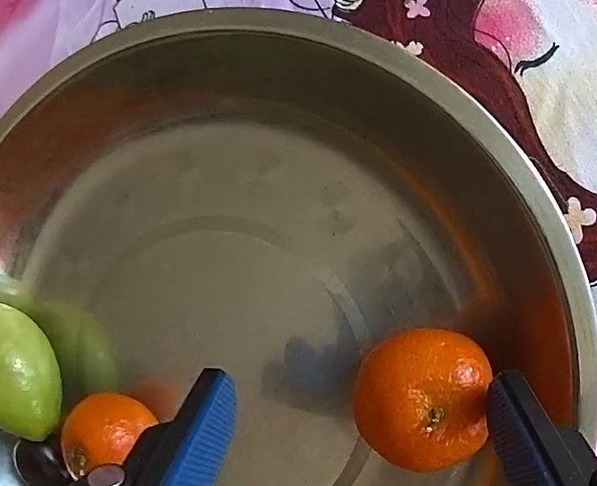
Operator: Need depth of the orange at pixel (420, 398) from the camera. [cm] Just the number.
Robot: 12.0
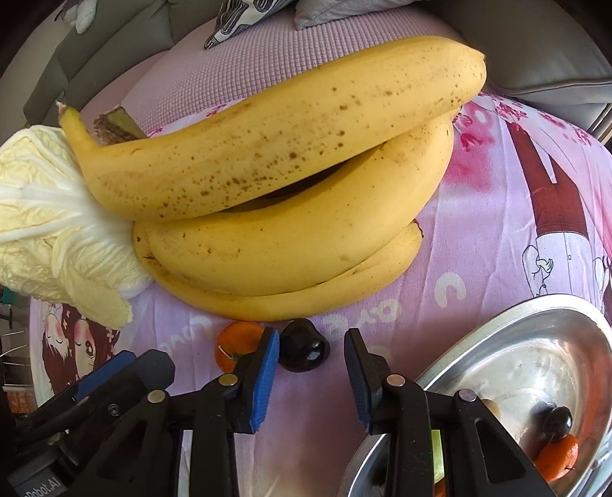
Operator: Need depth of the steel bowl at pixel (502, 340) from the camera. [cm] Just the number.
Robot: 9.2
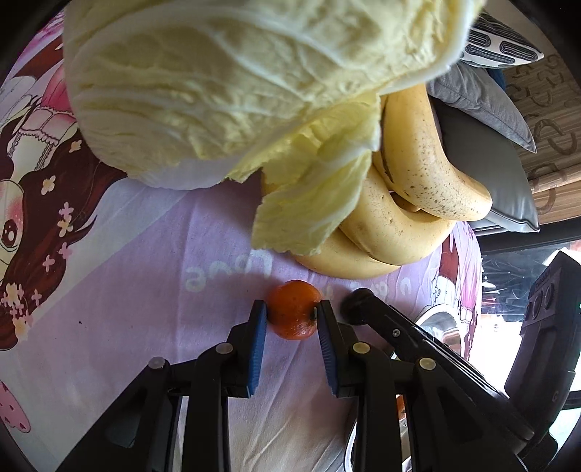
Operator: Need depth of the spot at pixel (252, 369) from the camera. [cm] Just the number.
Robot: 7.1
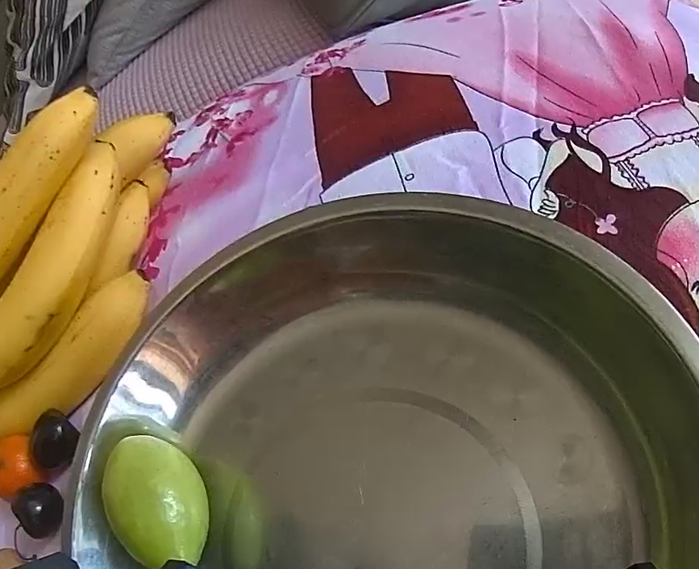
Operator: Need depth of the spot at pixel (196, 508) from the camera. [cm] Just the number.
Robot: 15.2
